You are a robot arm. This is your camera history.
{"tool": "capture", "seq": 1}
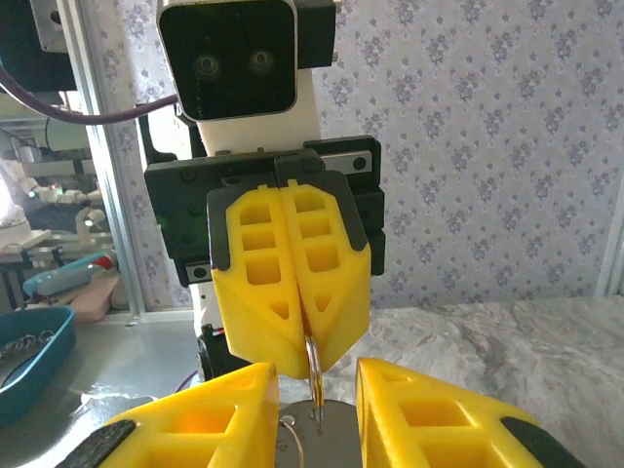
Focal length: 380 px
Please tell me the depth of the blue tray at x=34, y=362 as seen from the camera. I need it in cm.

55.0cm

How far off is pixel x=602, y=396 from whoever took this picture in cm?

52.8cm

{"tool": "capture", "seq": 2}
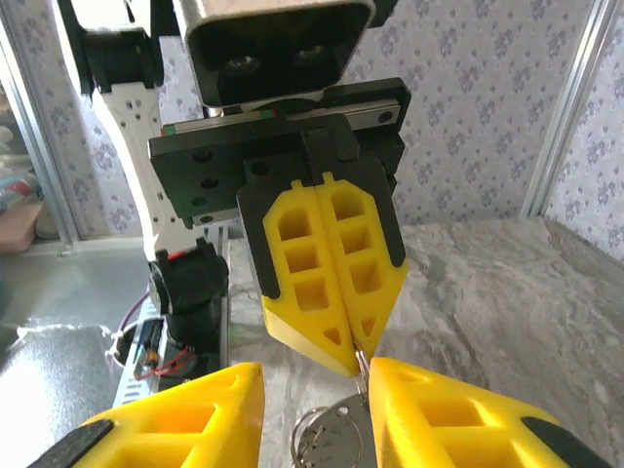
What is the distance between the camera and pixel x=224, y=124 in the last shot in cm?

13.2cm

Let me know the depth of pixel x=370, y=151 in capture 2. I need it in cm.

16.4cm

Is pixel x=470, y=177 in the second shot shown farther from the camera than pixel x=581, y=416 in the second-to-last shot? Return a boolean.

true

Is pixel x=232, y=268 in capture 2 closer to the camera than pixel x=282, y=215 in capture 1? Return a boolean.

false

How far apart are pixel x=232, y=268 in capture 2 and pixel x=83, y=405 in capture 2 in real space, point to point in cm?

29.8cm

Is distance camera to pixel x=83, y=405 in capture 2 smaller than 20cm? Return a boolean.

false

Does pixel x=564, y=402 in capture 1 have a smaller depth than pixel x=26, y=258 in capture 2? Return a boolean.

true

